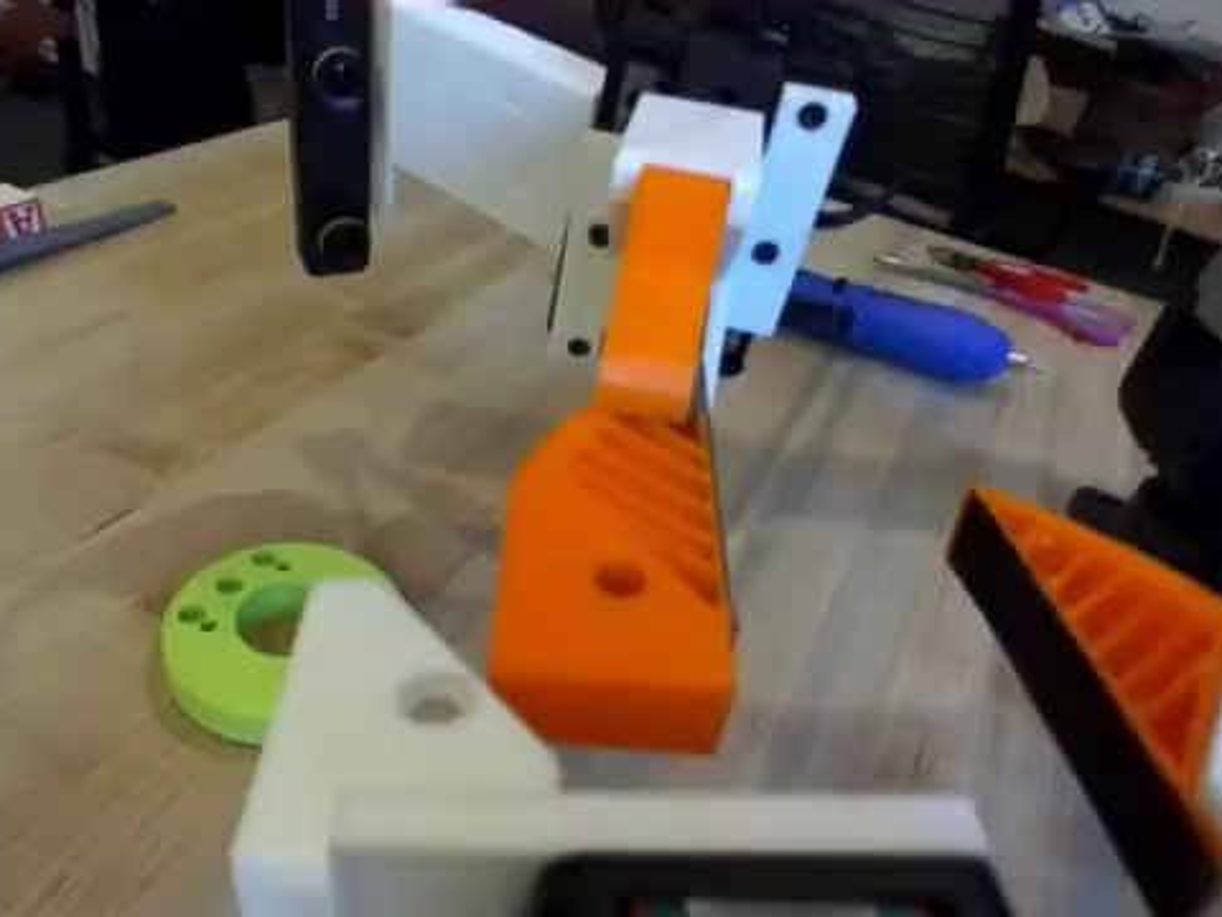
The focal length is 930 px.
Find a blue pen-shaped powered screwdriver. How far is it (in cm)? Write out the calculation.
Location: (899, 322)
Edge pixels: (888, 362), (910, 297)
Size in pixels = √((910 − 888)² + (362 − 297)²) = 69 px
Physical size ≈ 4.6 cm
Depth = focal length × physical size ÷ size in pixels = 930 × 4.6 ÷ 69 = 62.0 cm
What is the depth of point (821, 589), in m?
0.438
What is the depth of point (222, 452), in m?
0.450
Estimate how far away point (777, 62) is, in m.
0.236
